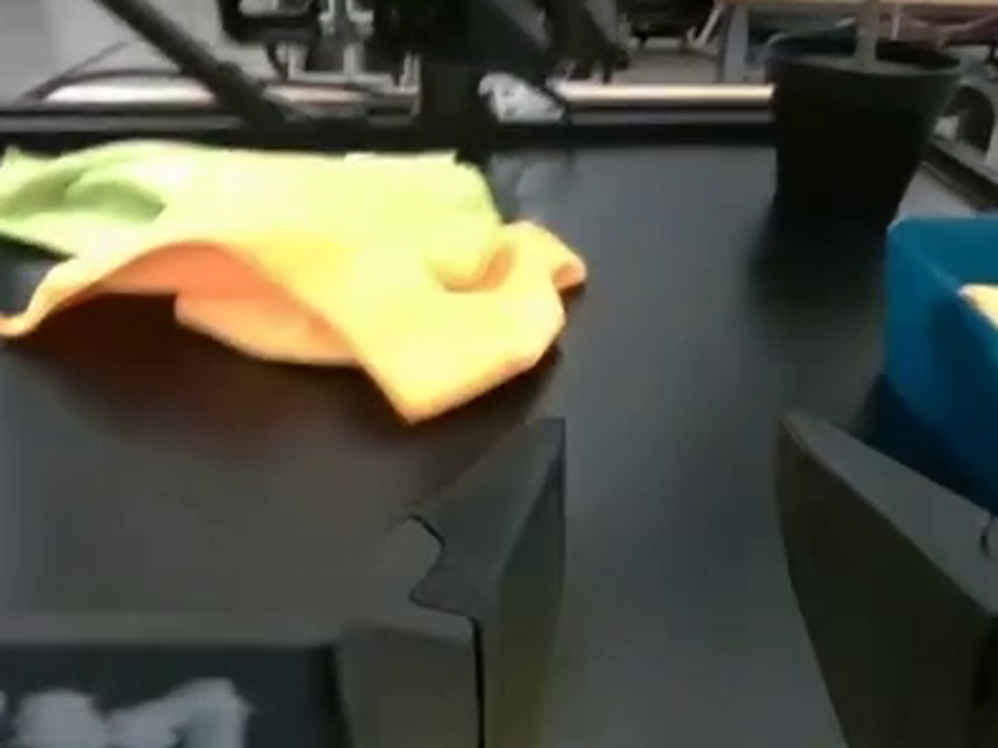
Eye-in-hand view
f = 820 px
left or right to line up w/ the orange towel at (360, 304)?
left
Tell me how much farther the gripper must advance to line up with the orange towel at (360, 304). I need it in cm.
21.7 centimeters
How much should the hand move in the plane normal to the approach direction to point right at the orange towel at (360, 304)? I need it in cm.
left: 10.4 centimeters, down: 6.1 centimeters
